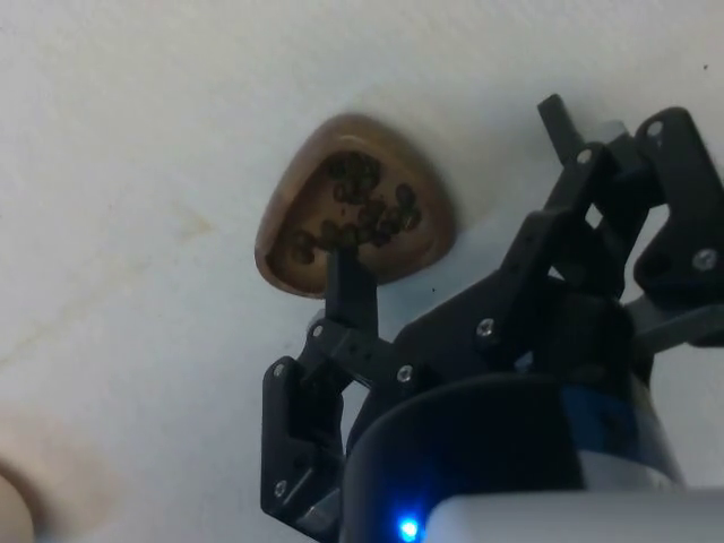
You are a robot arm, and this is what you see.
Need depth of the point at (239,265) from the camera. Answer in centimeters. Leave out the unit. 33.6
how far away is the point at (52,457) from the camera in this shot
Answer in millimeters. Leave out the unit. 433
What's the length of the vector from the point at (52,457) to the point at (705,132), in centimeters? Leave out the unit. 40.2
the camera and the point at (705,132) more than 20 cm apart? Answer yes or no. Yes.
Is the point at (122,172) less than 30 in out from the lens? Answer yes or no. Yes.
